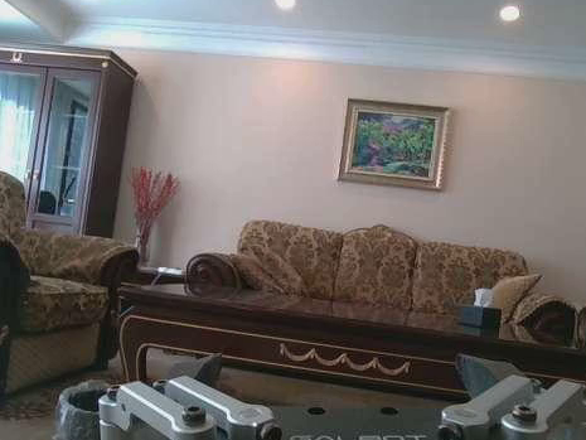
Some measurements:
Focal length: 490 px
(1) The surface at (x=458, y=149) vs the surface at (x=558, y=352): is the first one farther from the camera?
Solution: yes
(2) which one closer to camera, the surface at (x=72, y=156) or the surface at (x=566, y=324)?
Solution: The surface at (x=566, y=324) is nearer.
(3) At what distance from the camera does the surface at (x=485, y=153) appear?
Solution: I'd estimate 376 cm.
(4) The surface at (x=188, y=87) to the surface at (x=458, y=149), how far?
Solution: Looks like 226 cm.
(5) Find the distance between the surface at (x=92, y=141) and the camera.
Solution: Around 385 cm.
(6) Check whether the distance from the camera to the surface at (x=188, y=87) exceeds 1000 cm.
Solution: no
